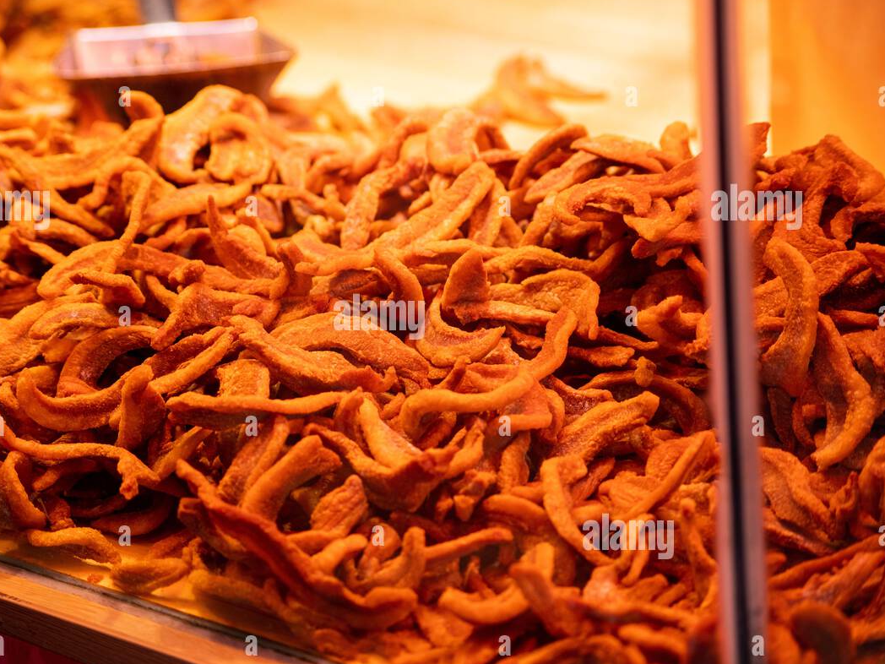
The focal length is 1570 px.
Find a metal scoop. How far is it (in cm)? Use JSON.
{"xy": [170, 53], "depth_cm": 102.4}
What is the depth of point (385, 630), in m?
0.601
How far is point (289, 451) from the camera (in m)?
0.622
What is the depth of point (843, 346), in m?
0.640
